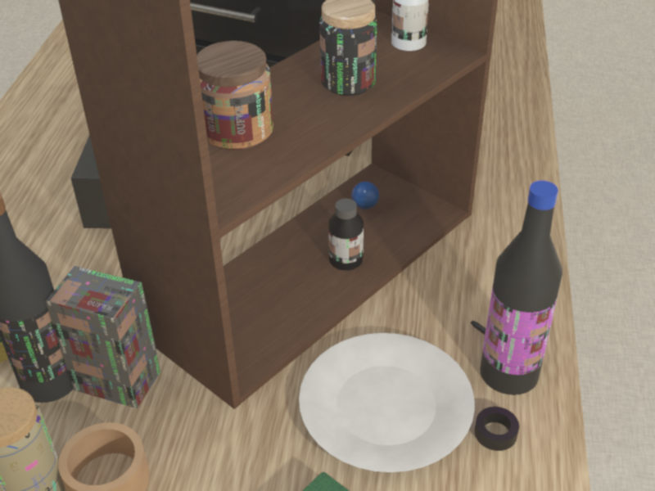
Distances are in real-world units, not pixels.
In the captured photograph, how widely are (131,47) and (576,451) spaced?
0.68 meters

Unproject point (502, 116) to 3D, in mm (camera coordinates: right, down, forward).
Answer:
(316, -233, 1591)

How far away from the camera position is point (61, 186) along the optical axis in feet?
4.77

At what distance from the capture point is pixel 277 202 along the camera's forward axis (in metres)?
1.41

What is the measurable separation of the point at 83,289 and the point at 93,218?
344mm

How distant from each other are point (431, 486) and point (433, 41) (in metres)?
0.59

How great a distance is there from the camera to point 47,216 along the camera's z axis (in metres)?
1.40

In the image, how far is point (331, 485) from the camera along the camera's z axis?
983 millimetres

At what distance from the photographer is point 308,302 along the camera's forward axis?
122.9 cm

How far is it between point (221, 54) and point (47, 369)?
0.44 m

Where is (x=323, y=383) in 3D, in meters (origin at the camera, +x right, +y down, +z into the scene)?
(-0.005, 0.175, 1.120)

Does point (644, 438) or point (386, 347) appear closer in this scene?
point (386, 347)

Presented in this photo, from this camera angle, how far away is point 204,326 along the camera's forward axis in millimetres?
1040

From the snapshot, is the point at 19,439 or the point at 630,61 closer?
the point at 19,439

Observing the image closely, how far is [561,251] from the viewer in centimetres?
131.7

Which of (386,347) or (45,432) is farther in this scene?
(386,347)

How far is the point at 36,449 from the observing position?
93.3cm

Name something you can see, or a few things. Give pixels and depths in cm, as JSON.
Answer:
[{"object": "plate", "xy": [386, 402], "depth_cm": 110.5}]
